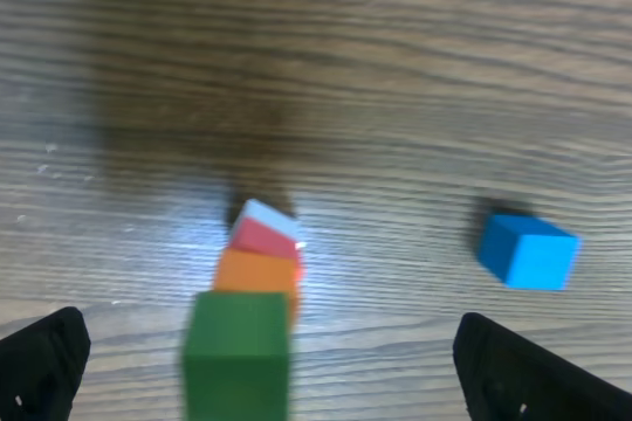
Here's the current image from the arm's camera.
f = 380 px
If you pan a magnifier downward starting at the photo's top edge, which of the green cube seen at (237, 352) or the pale blue cube seen at (270, 216) does it pass over first?
[1] the pale blue cube
[2] the green cube
1
If the arm is centered on the loose blue cube seen at (528, 250) and needs to be centered on the red cube seen at (265, 239), does it move right or left in the camera view?
[1] left
[2] right
1
If someone slid the loose blue cube seen at (528, 250) farther out on the gripper's same side, would it move left or right as seen by the camera?
[1] left
[2] right
2
